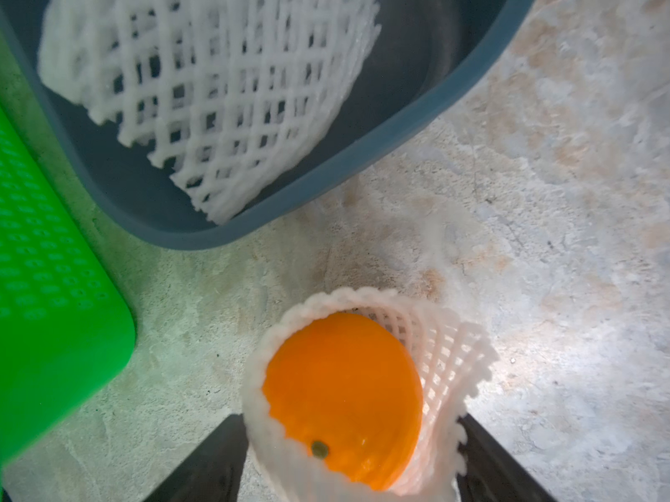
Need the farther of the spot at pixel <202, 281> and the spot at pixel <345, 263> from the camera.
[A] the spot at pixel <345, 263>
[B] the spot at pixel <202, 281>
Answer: B
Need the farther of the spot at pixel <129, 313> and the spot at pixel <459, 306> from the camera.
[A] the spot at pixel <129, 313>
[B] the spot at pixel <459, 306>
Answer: A
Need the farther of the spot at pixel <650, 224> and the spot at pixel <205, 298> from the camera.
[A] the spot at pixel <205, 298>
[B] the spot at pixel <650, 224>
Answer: A
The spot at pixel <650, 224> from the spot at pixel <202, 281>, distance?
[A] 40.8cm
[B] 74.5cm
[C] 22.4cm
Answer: C
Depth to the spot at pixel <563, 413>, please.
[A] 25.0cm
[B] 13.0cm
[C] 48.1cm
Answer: B
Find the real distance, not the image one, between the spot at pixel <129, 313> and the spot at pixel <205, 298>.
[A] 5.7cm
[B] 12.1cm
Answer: A
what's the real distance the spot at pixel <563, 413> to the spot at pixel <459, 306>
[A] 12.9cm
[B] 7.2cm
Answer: B
